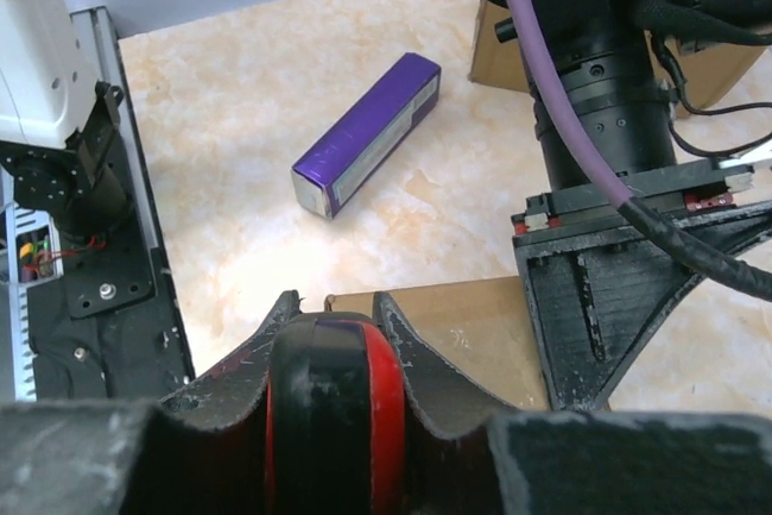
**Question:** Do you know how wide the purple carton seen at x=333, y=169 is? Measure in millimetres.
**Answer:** About 58 millimetres.

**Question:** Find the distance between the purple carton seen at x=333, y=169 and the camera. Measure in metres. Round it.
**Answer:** About 0.44 metres.

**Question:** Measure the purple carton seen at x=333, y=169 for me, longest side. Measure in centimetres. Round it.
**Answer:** About 19 centimetres.

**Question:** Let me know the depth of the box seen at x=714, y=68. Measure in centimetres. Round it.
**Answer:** About 47 centimetres.

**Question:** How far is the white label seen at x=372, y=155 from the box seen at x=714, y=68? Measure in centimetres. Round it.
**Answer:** About 33 centimetres.

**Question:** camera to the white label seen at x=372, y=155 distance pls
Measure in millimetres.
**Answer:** About 476 millimetres.

